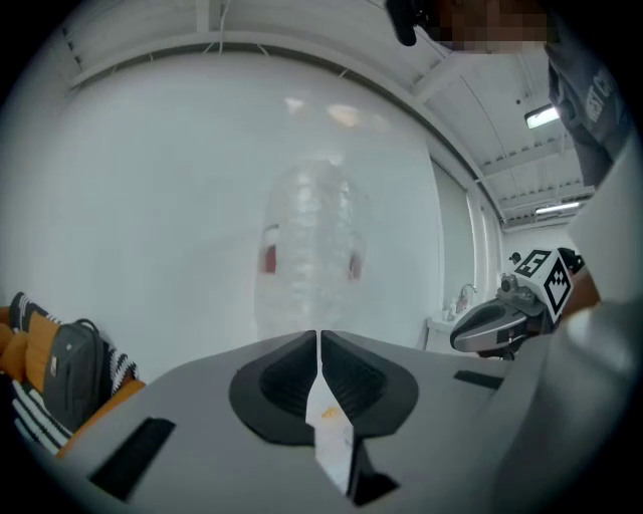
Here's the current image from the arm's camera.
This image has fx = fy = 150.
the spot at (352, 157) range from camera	28.0 inches
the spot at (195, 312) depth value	17.4 inches
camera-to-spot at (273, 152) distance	22.7 inches
